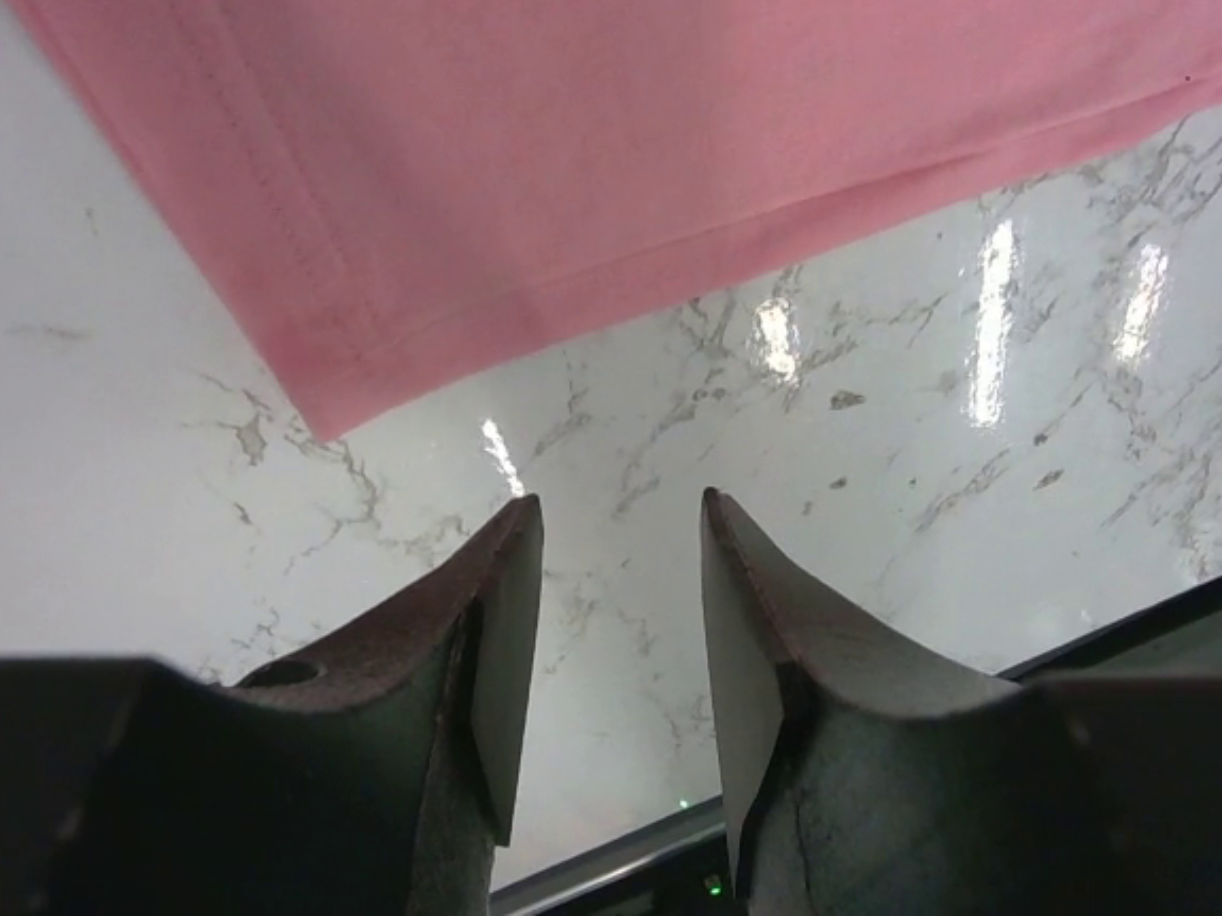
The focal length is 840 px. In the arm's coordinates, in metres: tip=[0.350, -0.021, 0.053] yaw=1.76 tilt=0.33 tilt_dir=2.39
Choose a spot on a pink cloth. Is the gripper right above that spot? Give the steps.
Pink cloth: at (455, 134)
Going straight down, the gripper lands at: (562, 368)
Error right in the image ≈ -0.016 m
Error up in the image ≈ 0.055 m
Image right, in the arm's axes = (cos(yaw), sin(yaw)) = (cos(1.76), sin(1.76)) = (-0.188, 0.982)
Image up, in the arm's axes = (-sin(yaw), cos(yaw)) = (-0.982, -0.188)
Move = error right * image right + error up * image up = -0.016 * (-0.188, 0.982) + 0.055 * (-0.982, -0.188) = (-0.051, -0.026) m
Target = tip + move = (0.350, -0.021) + (-0.051, -0.026) = (0.299, -0.047) m
Distance to move = sqrt((-0.051)^2 + (-0.026)^2) = 0.057 m
Lined up (within 0.02 m)? 0.057 >= 0.02, so no
